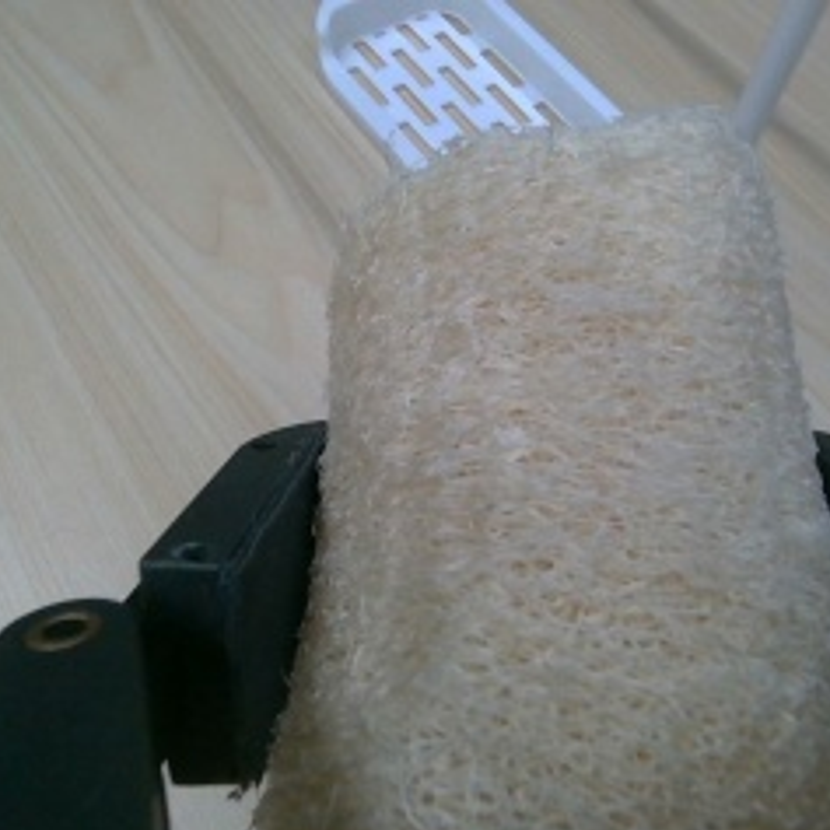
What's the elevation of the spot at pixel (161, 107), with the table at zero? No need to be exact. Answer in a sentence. Its height is 0 cm.
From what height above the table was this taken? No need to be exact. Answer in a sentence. It's 19 cm up.
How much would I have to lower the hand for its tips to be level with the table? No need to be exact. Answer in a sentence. The tips are 8 cm up.
